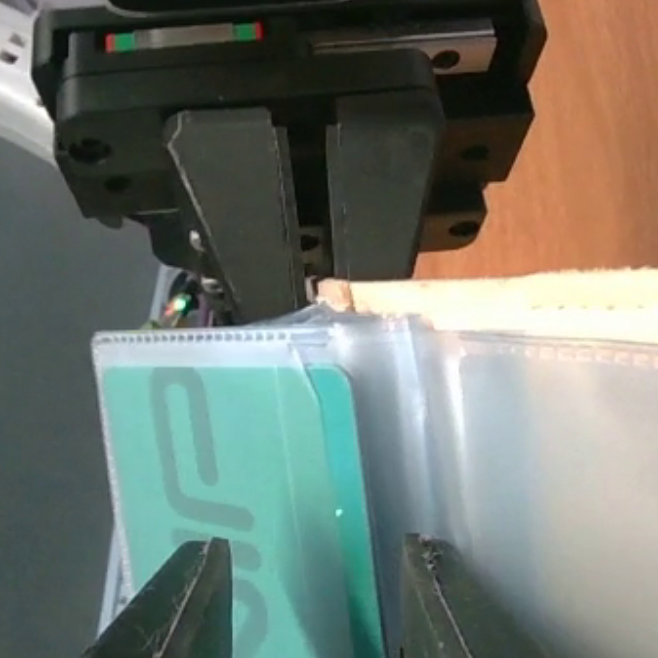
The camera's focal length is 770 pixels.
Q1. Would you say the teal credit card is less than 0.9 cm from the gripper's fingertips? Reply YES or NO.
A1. NO

